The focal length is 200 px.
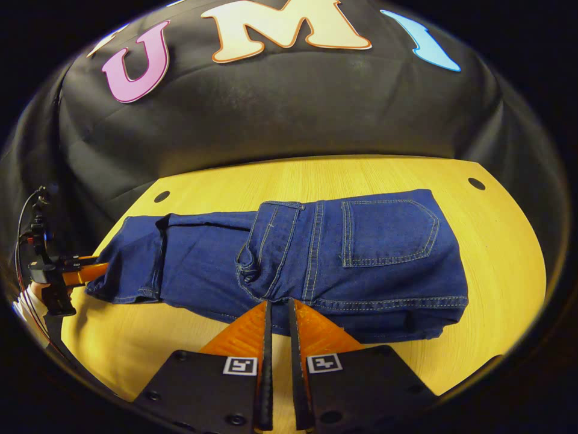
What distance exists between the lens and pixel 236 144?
0.462 m

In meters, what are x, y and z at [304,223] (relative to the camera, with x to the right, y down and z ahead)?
(0.020, 0.010, 0.251)

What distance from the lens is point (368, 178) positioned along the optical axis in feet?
1.282

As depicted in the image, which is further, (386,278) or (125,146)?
(125,146)

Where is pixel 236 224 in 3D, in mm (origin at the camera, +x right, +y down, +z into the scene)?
(-82, 13, 295)

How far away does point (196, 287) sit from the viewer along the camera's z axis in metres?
0.219

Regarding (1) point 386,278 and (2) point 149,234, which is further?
(2) point 149,234

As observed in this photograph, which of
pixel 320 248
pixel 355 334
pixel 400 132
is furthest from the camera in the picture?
pixel 400 132

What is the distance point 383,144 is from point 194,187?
51.2cm

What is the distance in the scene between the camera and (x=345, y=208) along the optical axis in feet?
0.841

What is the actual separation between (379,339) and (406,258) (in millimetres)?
101

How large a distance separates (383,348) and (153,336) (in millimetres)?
273

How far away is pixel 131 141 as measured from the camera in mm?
387

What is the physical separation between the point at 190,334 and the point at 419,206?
35.6cm

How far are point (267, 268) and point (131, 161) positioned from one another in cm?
60.5

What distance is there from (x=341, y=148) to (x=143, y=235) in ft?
1.647

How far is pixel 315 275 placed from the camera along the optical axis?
0.193 metres

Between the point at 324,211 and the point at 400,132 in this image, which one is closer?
the point at 324,211

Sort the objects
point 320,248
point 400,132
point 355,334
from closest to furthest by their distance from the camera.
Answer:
point 355,334 < point 320,248 < point 400,132

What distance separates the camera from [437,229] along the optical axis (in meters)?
0.185

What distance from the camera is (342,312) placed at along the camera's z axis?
0.541ft

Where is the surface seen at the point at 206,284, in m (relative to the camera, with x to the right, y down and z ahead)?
(-0.108, 0.101, 0.222)

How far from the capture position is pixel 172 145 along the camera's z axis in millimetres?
446
